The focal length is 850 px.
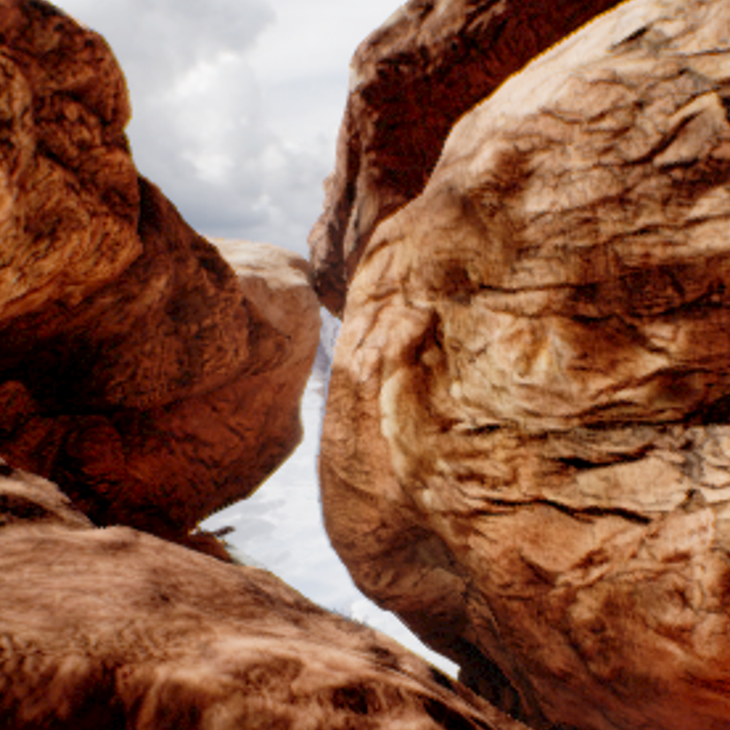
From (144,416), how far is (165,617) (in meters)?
37.4

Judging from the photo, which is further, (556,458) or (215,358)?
(215,358)

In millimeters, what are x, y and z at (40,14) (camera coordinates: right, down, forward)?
(-10916, -11605, 32351)

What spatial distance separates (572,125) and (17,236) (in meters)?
19.1

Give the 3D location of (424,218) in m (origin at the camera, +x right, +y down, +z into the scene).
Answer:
(2.05, -4.55, 28.59)

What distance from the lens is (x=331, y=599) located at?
6359 centimetres

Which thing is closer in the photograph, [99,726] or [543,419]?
[99,726]

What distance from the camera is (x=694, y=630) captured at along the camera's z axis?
19.8m

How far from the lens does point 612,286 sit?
941 inches

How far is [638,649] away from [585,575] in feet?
7.78

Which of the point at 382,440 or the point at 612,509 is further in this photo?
the point at 382,440

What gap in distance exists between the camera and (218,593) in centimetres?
748

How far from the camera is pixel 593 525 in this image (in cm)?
2205

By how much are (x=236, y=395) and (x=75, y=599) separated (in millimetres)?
39958

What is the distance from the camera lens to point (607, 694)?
21.9 m

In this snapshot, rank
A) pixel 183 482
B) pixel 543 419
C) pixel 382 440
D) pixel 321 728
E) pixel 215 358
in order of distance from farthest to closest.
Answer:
pixel 183 482
pixel 215 358
pixel 382 440
pixel 543 419
pixel 321 728

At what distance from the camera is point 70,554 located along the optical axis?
7.32 meters

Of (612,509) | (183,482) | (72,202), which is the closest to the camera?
(612,509)

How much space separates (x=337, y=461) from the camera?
2786 cm

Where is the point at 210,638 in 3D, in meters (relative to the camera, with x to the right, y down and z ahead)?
(-1.08, 1.95, 5.84)

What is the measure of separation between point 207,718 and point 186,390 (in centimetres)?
3670

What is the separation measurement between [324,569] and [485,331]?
48.2 metres

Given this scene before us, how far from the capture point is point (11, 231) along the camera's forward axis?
31.2 m
